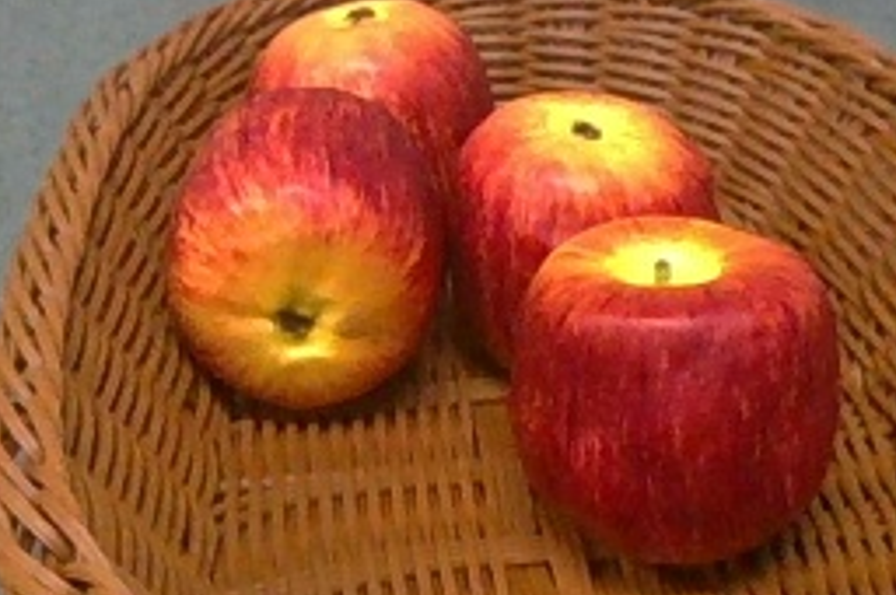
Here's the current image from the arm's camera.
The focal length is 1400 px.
In the real world, how wide is the red-and-yellow apple at 677,379? Round it.
6 cm
